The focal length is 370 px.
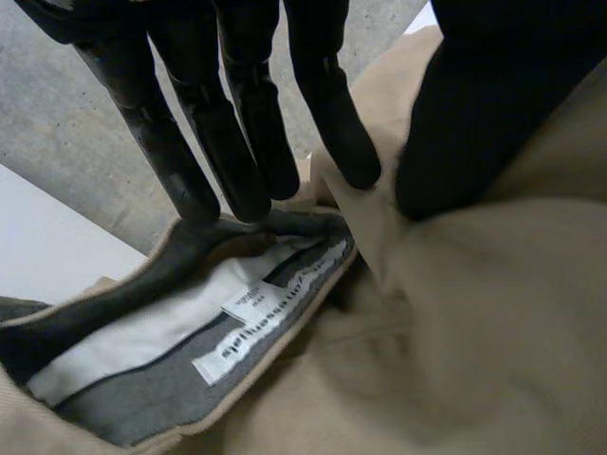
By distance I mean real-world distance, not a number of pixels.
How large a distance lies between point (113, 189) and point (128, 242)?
2.63 inches

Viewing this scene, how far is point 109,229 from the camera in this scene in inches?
17.73

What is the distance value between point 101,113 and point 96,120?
1.1 centimetres

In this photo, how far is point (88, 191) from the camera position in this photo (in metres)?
0.44

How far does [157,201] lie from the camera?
1.498 ft

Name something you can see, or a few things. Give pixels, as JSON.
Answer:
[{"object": "white printed label", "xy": [257, 327]}]

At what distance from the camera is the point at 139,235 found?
460 millimetres

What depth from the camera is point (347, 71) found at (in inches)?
18.77

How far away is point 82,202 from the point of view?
437mm

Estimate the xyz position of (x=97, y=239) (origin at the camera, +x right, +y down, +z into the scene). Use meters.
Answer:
(-0.232, 0.010, 0.414)

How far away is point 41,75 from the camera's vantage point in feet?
1.31

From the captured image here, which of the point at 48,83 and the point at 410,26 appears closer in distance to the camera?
the point at 48,83

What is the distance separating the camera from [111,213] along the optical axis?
447 mm

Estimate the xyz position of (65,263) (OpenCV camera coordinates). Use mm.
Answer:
(-226, 32, 350)

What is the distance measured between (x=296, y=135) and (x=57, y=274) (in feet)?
1.00

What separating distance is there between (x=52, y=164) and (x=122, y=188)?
0.254 ft
